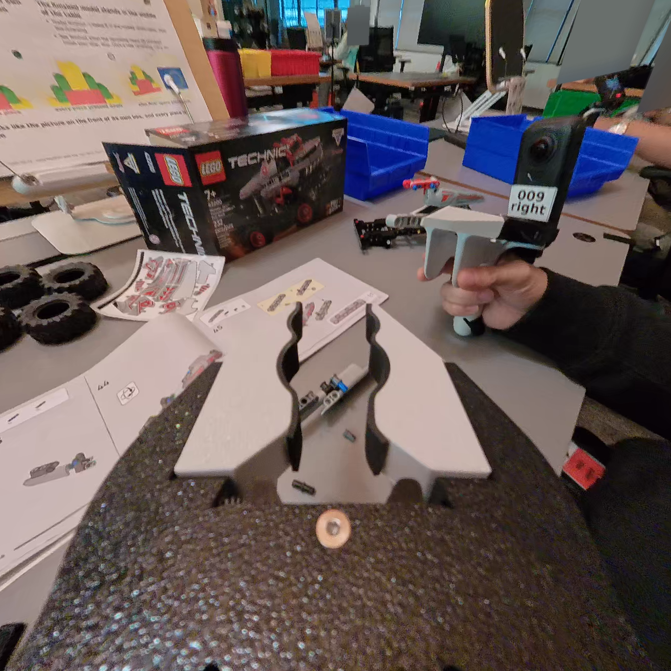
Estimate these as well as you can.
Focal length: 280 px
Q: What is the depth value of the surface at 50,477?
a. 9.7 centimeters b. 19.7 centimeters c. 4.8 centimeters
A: b. 19.7 centimeters
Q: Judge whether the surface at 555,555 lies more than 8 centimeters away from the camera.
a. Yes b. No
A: b. No
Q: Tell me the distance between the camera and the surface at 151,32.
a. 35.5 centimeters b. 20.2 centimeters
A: a. 35.5 centimeters
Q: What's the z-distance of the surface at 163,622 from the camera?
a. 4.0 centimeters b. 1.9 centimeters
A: a. 4.0 centimeters
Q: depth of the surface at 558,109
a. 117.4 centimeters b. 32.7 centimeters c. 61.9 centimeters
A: a. 117.4 centimeters
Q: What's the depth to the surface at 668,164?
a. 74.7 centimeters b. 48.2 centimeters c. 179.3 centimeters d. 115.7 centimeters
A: a. 74.7 centimeters
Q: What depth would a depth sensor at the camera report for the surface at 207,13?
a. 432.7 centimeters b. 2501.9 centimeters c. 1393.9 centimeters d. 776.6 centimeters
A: a. 432.7 centimeters
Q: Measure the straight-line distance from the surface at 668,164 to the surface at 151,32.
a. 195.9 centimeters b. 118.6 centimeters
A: b. 118.6 centimeters
